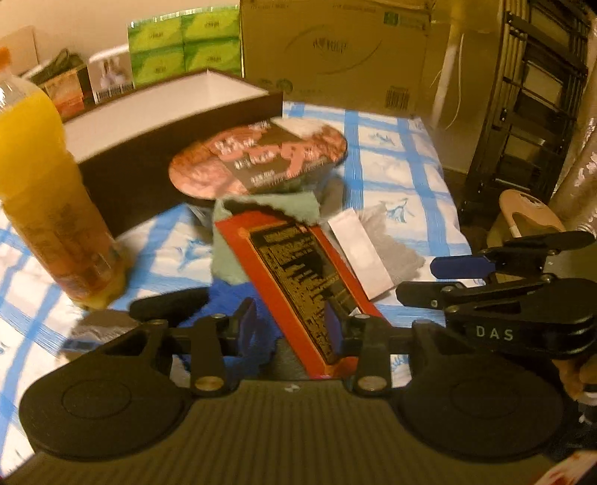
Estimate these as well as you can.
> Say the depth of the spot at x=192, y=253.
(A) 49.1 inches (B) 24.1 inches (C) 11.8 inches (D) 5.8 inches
C
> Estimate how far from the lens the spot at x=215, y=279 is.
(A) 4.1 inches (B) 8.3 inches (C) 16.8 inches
B
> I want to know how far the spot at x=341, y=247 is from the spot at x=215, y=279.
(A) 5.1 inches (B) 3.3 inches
A
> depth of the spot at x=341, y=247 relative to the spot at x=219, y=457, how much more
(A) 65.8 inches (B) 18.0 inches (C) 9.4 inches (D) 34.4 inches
C
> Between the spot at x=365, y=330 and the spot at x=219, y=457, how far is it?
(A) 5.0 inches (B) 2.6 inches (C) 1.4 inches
B
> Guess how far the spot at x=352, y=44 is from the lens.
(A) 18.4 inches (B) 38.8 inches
A
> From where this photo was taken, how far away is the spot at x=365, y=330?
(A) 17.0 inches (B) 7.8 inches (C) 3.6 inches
C
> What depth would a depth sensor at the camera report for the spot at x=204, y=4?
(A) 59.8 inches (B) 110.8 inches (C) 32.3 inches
C
